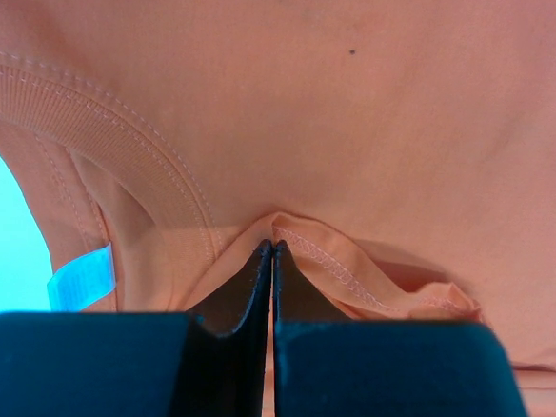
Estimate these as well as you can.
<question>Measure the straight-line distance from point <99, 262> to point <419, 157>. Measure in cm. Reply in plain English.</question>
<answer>Roughly 14.0 centimetres in a straight line.</answer>
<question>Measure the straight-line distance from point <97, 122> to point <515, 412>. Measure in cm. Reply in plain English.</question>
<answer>Roughly 14.1 centimetres in a straight line.</answer>
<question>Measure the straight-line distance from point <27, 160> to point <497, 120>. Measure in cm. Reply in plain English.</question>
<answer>Roughly 17.8 centimetres in a straight line.</answer>
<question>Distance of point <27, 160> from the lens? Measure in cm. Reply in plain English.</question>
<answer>14.5 centimetres.</answer>
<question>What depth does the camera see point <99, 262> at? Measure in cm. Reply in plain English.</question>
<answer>The depth is 16.3 centimetres.</answer>
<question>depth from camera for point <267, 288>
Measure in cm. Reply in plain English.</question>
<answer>12.1 centimetres.</answer>
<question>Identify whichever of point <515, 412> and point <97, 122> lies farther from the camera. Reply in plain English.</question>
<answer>Probably point <97, 122>.</answer>
